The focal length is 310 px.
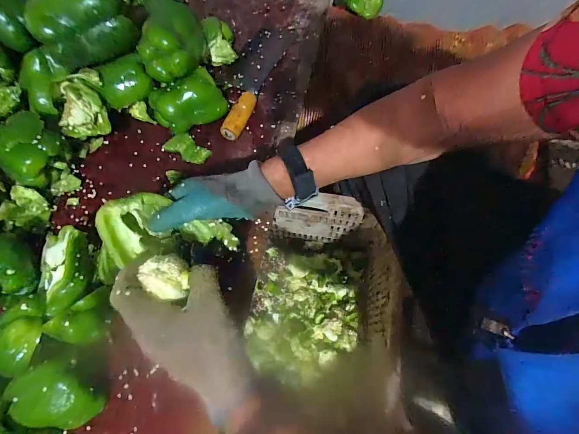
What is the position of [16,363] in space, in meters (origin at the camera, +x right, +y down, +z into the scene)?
(-0.316, 0.169, 0.358)

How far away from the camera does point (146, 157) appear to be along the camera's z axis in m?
0.491

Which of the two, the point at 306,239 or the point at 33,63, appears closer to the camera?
the point at 33,63

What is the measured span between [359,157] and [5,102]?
481 mm

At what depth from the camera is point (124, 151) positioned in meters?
0.493

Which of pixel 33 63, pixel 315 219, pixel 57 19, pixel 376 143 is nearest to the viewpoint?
pixel 376 143

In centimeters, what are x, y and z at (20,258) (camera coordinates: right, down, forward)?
(-34.3, 5.3, 39.4)

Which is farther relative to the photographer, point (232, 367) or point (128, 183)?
point (128, 183)

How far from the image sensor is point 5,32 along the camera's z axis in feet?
1.329

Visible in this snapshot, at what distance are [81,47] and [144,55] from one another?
0.077 m

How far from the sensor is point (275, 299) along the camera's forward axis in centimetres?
72.6

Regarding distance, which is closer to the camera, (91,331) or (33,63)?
(91,331)

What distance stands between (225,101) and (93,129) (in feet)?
0.645

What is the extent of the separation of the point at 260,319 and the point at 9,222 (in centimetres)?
48.1

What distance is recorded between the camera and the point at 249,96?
49.3 cm

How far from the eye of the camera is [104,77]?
0.450m

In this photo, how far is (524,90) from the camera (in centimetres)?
24.0

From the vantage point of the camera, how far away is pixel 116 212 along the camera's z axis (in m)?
0.308

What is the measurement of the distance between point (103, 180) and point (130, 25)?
0.222 m

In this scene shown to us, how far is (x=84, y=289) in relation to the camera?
38.4 cm

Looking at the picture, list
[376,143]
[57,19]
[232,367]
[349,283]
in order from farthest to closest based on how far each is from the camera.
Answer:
[349,283]
[57,19]
[376,143]
[232,367]

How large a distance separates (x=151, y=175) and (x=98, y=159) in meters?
0.088

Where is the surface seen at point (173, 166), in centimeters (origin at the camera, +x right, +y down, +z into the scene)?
(-17.9, -7.8, 48.0)
